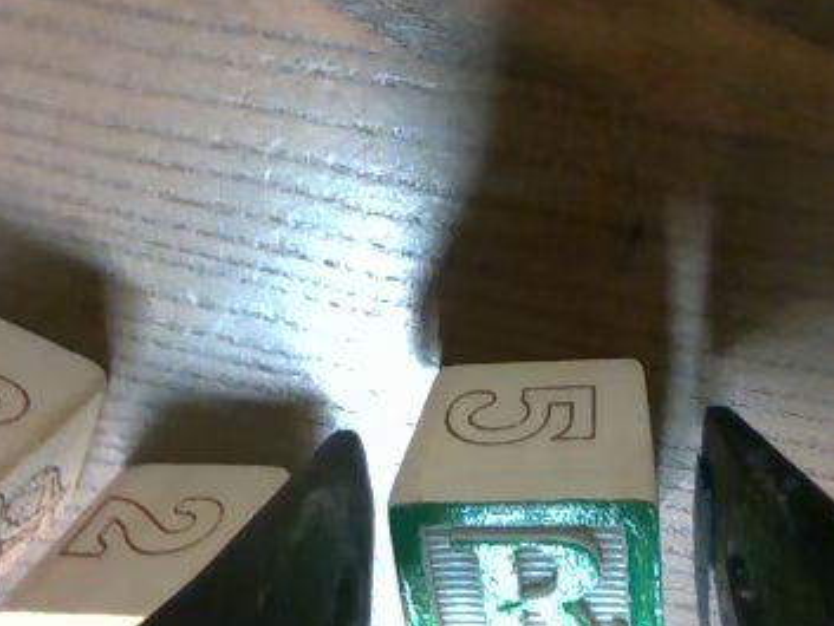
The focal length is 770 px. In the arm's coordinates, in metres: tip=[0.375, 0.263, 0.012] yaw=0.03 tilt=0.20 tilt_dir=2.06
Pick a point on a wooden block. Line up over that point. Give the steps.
Wooden block: pixel (523, 504)
Going straight down, the gripper lands at: (511, 487)
Error right in the image ≈ 0.002 m
Error up in the image ≈ 0.005 m, after correcting for the viewing angle (in raw pixels, the point is below the landing spot)
Image right, in the arm's axes = (cos(yaw), sin(yaw)) = (cos(0.03), sin(0.03)) = (1.000, 0.030)
Image up, in the arm's axes = (-sin(yaw), cos(yaw)) = (-0.030, 1.000)
Move = error right × image right + error up × image up = 0.002 × (1.000, 0.030) + 0.005 × (-0.030, 1.000) = (0.002, 0.005) m
Target = tip + move = (0.375, 0.263) + (0.002, 0.005) = (0.377, 0.268) m
Distance to move = √(0.002² + 0.005²) = 0.005 m
Lined up to begin with (within 0.02 m)? 0.005 < 0.02, so yes
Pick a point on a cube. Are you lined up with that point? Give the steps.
Cube: pixel (171, 513)
Going straight down, the gripper lands at: (511, 487)
Error right in the image ≈ -0.050 m
Error up in the image ≈ -0.013 m
Image right, in the arm's axes = (cos(yaw), sin(yaw)) = (cos(0.03), sin(0.03)) = (1.000, 0.030)
Image up, in the arm's axes = (-sin(yaw), cos(yaw)) = (-0.030, 1.000)
Move = error right × image right + error up × image up = -0.050 × (1.000, 0.030) + (-0.013) × (-0.030, 1.000) = (-0.050, -0.014) m
Target = tip + move = (0.375, 0.263) + (-0.050, -0.014) = (0.325, 0.249) m
Distance to move = √((-0.050)² + (-0.014)²) = 0.052 m
Lined up (within 0.02 m)? 0.052 ≥ 0.02, so no
